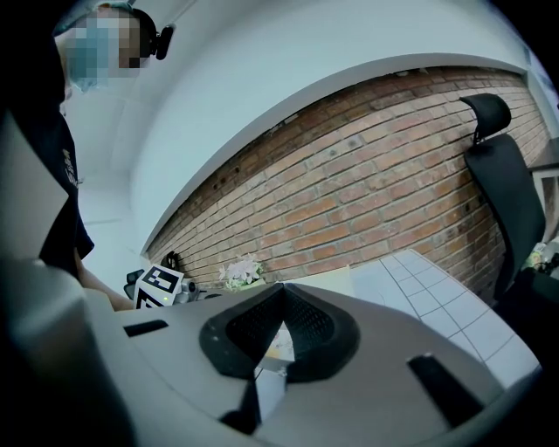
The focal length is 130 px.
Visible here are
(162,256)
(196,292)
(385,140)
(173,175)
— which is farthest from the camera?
(162,256)

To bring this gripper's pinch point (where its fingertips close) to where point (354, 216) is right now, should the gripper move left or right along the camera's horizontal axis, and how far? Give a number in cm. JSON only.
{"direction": "right", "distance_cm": 28.2}

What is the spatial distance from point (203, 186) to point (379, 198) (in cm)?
98.8

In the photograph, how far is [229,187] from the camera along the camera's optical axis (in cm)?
70.6

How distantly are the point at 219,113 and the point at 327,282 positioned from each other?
0.844 metres

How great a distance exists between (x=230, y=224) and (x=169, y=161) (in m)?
0.700

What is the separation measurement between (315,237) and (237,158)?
0.579 metres

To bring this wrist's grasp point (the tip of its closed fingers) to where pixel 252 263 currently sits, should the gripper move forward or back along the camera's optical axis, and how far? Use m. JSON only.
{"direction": "forward", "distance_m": 0.438}

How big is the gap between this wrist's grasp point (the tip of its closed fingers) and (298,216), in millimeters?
464

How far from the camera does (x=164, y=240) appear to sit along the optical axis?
1208 mm

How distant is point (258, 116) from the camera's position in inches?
17.04

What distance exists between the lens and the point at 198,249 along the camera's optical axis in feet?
2.932

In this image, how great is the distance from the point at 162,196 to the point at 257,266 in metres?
0.963

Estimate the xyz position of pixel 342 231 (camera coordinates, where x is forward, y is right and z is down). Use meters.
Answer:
(0.490, 0.238, 0.042)

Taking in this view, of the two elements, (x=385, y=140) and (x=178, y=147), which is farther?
(x=178, y=147)

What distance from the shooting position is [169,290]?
0.151 metres

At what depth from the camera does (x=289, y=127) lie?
0.531 meters

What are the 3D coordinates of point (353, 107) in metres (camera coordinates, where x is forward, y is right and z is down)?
(0.410, 0.297, -0.472)

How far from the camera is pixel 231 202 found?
708 millimetres

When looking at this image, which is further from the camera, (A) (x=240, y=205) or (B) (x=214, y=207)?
(B) (x=214, y=207)

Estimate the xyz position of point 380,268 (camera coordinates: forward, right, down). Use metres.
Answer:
(0.378, 0.337, 0.163)

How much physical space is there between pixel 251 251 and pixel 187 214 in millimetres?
677

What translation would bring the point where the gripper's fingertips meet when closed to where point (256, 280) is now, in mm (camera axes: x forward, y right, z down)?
(408, -99, 195)

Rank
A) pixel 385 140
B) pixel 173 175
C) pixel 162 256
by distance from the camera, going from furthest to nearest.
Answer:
pixel 162 256 > pixel 173 175 > pixel 385 140

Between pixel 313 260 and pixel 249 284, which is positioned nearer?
pixel 249 284

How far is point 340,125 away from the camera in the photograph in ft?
1.461

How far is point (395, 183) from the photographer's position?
0.392m
